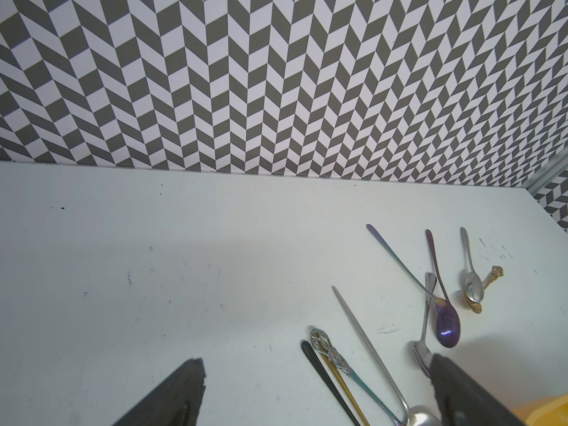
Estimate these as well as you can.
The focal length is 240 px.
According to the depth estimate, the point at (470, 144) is 51.7 centimeters from the camera.
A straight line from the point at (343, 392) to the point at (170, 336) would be 20.6 centimeters long.
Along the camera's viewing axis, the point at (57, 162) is 40.7 centimeters out.
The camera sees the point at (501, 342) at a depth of 33.2 centimeters.
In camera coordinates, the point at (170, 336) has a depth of 27.3 centimeters.
